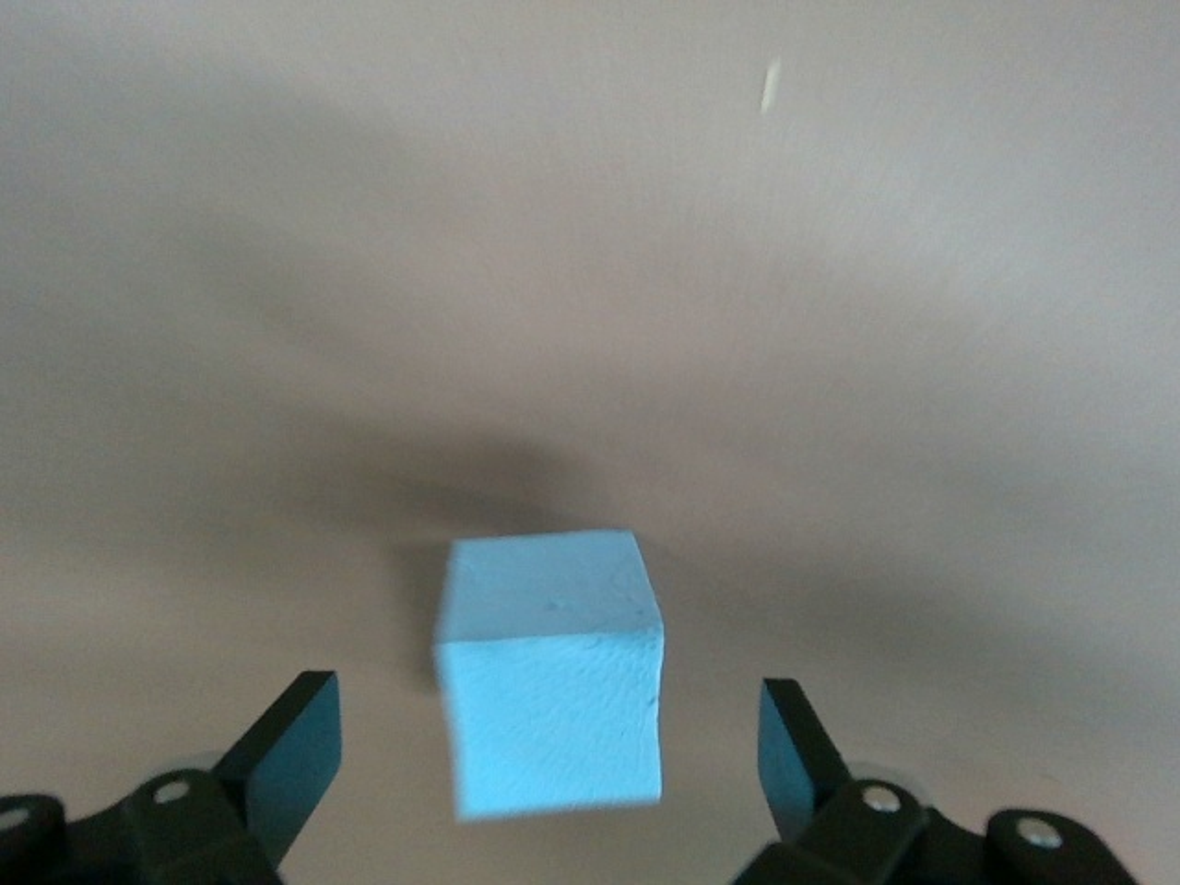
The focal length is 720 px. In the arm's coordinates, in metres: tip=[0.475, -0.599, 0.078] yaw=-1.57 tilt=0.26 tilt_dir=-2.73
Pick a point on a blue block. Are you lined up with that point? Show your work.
Blue block: at (552, 673)
Going straight down, the gripper lands at: (550, 720)
Gap right in the picture ≈ 0.001 m
Gap up in the picture ≈ 0.017 m
Picture right, in the arm's axes = (cos(yaw), sin(yaw)) = (cos(-1.57), sin(-1.57)) = (0.001, -1.000)
Picture up, in the arm's axes = (-sin(yaw), cos(yaw)) = (1.000, 0.001)
Move = gap right * picture right + gap up * picture up = 0.001 * (0.001, -1.000) + 0.017 * (1.000, 0.001) = (0.017, -0.001) m
Target = tip + move = (0.475, -0.599) + (0.017, -0.001) = (0.492, -0.600) m
Length of the move = sqrt(0.017^2 + (-0.001)^2) = 0.017 m
Lined up (within 0.02 m)? 0.017 < 0.02, so yes
